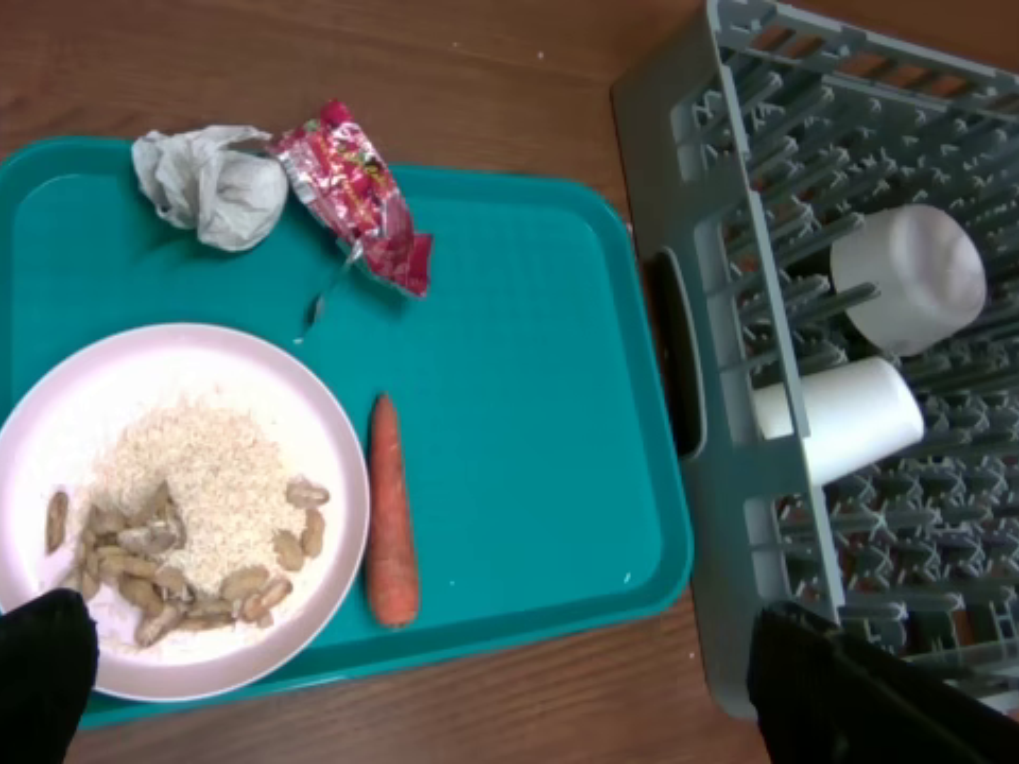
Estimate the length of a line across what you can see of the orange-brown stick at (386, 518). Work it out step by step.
Real span ≈ 12.6 cm
Opposite edges: (377, 402), (395, 626)
Span in pixels = √((395 - 377)² + (626 - 402)²) = 225 px
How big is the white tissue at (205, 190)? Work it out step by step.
Real span ≈ 7.7 cm
Opposite edges: (147, 197), (288, 182)
Span in pixels = √((288 - 147)² + (197 - 182)²) = 142 px
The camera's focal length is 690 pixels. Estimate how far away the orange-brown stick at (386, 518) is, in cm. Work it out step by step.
Distance = focal length × real span / span in pixels = 690 × 12.6 / 225 = 38.6 cm
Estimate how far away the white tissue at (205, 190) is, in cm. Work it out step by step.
Distance = focal length × real span / span in pixels = 690 × 7.7 / 142 = 37.4 cm
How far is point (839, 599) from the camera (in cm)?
38.4
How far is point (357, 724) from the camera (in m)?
0.370
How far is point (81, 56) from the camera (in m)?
0.411
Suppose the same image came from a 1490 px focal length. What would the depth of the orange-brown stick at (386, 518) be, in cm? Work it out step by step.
Distance = focal length × real span / span in pixels = 1490 × 12.6 / 225 = 83.4 cm
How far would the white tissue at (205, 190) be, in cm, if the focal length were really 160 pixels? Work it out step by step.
Distance = focal length × real span / span in pixels = 160 × 7.7 / 142 = 8.7 cm
